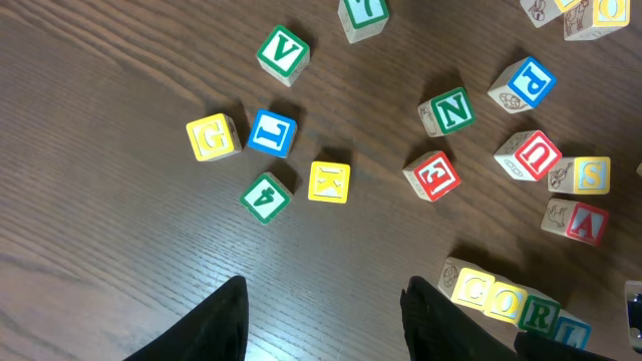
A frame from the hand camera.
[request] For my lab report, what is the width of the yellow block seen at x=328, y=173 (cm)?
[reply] 2.9 cm.
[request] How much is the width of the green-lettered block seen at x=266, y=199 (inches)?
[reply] 1.2 in.
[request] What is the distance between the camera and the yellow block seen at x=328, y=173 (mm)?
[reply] 251 mm.
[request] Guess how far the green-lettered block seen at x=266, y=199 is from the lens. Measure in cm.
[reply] 25.1 cm.
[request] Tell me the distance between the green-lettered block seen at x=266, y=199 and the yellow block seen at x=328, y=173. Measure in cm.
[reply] 5.1 cm.
